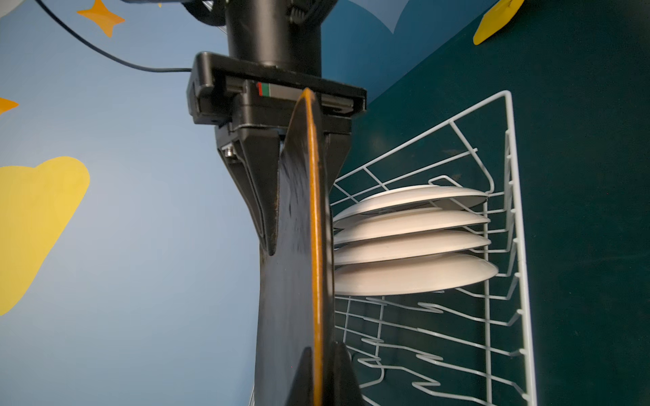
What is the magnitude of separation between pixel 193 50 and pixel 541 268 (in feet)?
2.490

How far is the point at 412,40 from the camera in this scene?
553mm

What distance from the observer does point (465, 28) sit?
466mm

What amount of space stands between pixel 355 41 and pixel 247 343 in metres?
0.744

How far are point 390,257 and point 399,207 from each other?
55 millimetres

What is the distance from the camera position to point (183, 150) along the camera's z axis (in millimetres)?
501

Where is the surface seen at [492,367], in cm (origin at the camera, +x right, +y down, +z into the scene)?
(19.0, 14.4, 24.8)

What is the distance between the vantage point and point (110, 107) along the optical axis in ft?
1.435

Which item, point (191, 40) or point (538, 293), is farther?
point (191, 40)

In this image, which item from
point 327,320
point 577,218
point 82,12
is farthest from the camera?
point 82,12

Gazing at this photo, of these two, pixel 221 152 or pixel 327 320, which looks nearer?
pixel 327 320

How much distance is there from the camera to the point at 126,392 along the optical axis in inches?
15.39

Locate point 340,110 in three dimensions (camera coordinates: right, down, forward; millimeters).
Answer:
(12, -63, 131)

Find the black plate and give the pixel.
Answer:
[292,281]

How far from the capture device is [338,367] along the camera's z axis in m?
0.071

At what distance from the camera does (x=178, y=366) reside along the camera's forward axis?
0.439 metres

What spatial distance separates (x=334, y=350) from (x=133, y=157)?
1.800 ft

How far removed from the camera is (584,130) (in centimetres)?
25.8
